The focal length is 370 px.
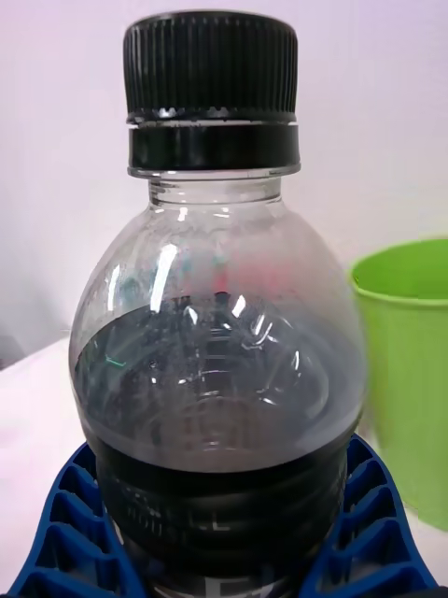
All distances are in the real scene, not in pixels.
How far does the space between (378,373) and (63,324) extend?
39.10 inches

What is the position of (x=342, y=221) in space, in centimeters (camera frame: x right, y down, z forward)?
(14.8, -9.7, 44.4)

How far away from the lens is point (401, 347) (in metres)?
0.270

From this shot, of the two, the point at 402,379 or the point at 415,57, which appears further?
the point at 415,57

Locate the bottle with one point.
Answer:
(219, 374)

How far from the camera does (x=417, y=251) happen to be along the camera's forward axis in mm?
364

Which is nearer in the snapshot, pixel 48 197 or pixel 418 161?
pixel 418 161

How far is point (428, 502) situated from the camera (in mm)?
313

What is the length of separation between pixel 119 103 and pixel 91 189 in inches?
7.60

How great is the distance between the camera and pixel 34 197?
88.4 centimetres

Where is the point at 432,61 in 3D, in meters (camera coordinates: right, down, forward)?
(0.193, -0.219, 0.330)

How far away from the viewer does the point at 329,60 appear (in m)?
0.379

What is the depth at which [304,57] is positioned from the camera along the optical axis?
392 mm

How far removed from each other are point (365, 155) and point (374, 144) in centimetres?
1.4

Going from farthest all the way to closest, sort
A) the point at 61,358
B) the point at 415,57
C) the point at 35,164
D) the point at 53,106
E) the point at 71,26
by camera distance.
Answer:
the point at 61,358 > the point at 35,164 > the point at 53,106 > the point at 71,26 > the point at 415,57

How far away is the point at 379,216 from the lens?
415mm

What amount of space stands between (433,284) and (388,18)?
0.832ft

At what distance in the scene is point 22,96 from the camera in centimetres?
74.0
